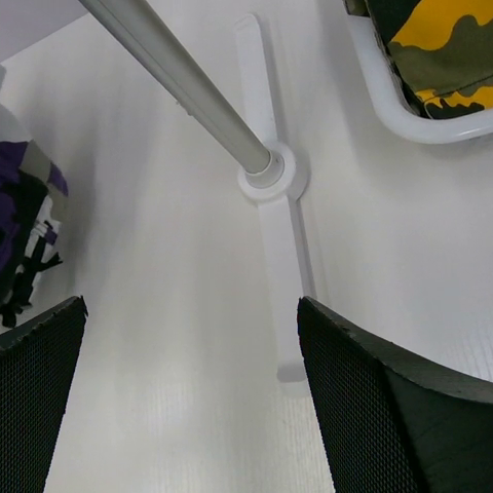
Question: Is the pointing axis of your fingers within 2.4 centimetres of the metal rod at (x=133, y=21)?
a. No
b. Yes
Answer: a.

Question: How far does the TCP still need to travel forward to reach the level of the metal rod?
a. 7.3 centimetres
b. 22.0 centimetres
c. 12.6 centimetres
Answer: c.

